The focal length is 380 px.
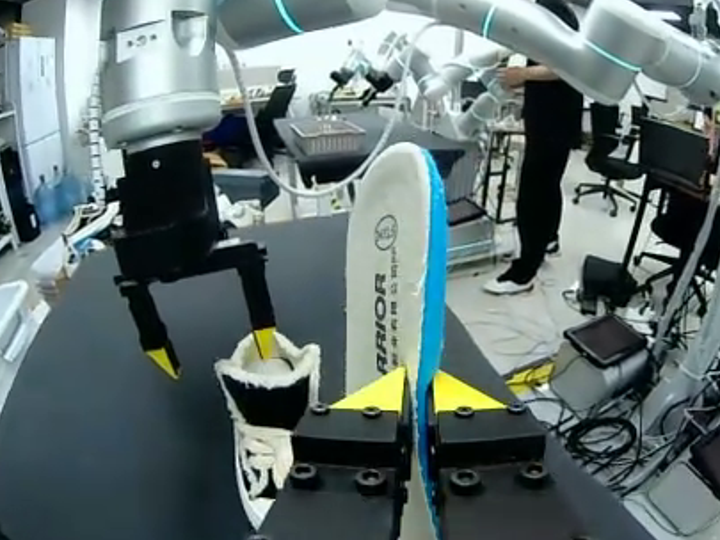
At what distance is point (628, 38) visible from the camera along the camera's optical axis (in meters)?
0.370

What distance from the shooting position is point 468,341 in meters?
0.468

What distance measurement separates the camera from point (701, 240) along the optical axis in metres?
0.712

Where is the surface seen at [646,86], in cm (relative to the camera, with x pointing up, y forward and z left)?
(312.1, 445.6, -480.5)

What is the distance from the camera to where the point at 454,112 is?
196.7cm

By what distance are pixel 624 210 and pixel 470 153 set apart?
2.224m

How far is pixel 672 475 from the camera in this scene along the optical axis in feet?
1.986

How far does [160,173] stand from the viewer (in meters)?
0.230

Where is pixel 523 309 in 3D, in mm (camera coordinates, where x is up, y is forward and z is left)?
(-218, 1792, -829)

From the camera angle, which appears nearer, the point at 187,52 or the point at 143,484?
the point at 187,52

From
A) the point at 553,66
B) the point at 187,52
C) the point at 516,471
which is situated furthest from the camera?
the point at 553,66

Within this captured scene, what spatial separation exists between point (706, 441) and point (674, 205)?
5.241 feet

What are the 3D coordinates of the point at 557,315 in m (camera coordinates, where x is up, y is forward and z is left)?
(-0.251, 1.726, -0.996)

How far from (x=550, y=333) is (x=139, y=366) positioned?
1692mm

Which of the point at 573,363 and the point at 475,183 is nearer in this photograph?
the point at 573,363

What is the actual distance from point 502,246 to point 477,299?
52.6 cm

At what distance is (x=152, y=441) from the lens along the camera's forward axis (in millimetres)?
334

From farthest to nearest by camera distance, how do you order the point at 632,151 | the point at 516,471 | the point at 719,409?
1. the point at 632,151
2. the point at 719,409
3. the point at 516,471

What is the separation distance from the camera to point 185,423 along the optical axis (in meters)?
0.360

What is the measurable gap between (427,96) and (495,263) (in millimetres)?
1166

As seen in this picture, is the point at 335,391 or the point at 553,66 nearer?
the point at 335,391

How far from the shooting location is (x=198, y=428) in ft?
1.168

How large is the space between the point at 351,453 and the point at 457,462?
24 millimetres
